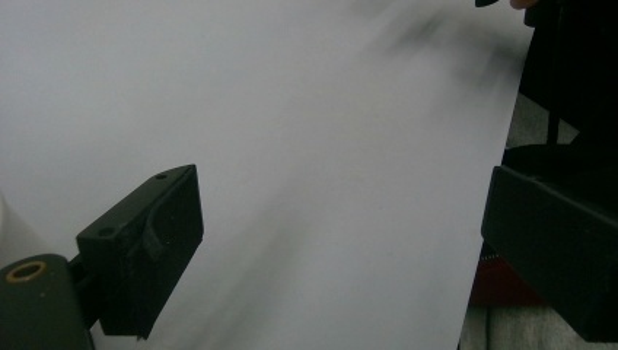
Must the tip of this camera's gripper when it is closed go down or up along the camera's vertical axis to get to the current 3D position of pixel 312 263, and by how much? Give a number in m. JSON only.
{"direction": "down", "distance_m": 0.040}

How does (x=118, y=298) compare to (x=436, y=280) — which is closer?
(x=118, y=298)

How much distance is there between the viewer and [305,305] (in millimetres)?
159

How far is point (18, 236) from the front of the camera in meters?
0.143

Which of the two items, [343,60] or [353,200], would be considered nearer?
[353,200]

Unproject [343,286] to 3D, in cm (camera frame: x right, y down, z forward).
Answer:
(1.8, 5.9, 16.9)

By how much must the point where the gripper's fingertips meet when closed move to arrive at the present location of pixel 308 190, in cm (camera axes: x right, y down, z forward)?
(-1.0, 0.2, 8.1)

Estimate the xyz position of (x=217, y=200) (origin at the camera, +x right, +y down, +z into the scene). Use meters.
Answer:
(-0.051, 0.014, 0.177)

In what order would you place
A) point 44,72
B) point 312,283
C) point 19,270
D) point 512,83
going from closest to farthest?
point 19,270, point 312,283, point 44,72, point 512,83

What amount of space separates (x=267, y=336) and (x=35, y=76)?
0.666 feet

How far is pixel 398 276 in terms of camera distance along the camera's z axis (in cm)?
18.0

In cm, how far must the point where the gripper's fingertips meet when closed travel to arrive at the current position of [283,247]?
7.1

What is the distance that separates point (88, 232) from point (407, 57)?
30.0 centimetres

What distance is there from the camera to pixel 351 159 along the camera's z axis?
0.216m

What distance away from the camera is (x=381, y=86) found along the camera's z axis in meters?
0.266

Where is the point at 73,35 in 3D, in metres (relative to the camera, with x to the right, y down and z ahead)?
(-0.160, -0.095, 0.213)

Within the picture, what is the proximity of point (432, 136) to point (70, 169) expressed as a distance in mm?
239

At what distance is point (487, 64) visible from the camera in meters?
0.327

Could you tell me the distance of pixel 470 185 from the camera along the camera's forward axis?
0.756 feet

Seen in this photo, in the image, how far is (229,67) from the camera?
23.4 centimetres

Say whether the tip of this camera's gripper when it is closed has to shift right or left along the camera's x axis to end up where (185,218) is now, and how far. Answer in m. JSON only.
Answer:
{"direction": "left", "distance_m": 0.044}

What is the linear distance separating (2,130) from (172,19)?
0.454 feet

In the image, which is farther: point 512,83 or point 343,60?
point 512,83

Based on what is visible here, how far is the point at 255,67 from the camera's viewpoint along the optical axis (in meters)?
0.241

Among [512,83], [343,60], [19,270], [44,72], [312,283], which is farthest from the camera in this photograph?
[512,83]

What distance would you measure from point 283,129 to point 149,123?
83mm

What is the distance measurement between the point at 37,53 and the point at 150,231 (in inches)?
8.12
